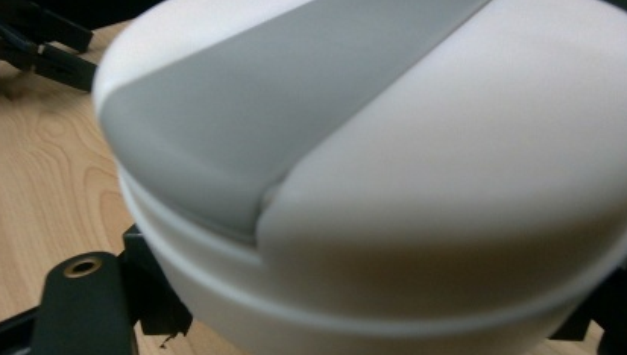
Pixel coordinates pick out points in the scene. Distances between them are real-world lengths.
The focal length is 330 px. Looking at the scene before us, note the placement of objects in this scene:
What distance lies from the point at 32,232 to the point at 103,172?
48 mm

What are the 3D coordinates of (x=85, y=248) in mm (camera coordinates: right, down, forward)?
(-111, 35, 161)

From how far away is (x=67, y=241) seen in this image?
16.3 centimetres

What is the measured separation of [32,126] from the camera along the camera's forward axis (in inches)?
9.40

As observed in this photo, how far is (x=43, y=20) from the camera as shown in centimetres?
30.3

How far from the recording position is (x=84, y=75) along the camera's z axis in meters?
0.259

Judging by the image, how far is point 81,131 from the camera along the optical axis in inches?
9.14

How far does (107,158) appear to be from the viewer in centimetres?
20.9

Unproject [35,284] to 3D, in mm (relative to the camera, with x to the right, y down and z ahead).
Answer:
(-125, 48, 147)

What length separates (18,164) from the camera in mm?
208

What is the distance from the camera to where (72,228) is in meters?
0.169

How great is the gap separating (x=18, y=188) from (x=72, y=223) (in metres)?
0.054

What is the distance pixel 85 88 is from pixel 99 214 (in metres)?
0.147

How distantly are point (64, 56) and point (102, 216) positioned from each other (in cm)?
15.3

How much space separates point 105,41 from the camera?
1.176 feet

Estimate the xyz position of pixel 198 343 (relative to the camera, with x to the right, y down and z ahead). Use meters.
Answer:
(-0.042, 0.060, 0.119)
